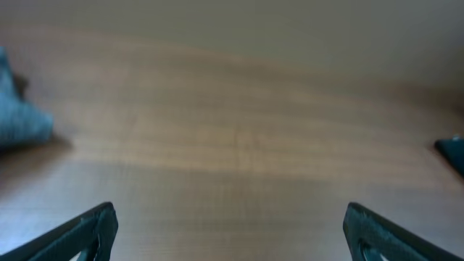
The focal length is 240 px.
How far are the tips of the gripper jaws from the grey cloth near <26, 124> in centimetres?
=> 28.9
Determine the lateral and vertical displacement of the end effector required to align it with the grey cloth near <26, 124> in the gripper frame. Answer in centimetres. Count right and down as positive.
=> [-23.3, 3.7]
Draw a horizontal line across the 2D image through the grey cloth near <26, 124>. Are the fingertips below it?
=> yes
